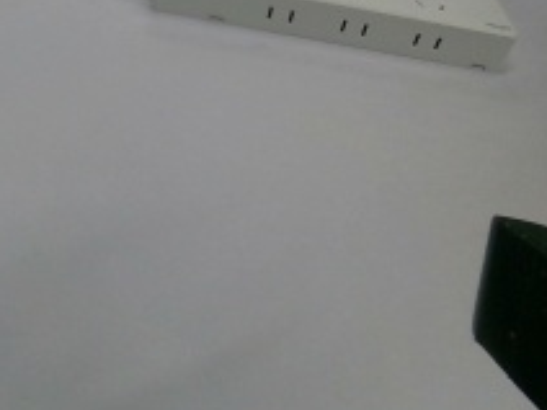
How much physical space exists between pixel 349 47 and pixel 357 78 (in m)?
0.034

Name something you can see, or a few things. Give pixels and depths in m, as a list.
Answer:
- strip (344, 1): 0.343 m

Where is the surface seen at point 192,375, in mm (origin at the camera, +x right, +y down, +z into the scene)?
(-26, 53, 173)

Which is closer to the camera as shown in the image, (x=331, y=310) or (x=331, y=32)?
(x=331, y=310)

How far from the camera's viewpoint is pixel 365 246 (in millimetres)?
234

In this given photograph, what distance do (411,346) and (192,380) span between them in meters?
0.078

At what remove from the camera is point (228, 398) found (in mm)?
170

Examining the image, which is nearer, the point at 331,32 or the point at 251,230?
the point at 251,230

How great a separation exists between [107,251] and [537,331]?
0.479 feet

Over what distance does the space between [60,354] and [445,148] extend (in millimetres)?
213

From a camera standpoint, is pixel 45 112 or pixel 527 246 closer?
pixel 527 246

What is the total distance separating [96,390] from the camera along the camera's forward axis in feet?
0.526

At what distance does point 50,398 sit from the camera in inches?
6.09

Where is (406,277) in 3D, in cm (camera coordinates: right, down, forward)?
(4.9, 2.8, 22.7)

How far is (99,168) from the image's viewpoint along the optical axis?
0.748 ft

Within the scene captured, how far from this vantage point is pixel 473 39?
356 millimetres

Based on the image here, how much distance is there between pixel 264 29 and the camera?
34.8cm

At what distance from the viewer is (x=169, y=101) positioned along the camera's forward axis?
27.5cm
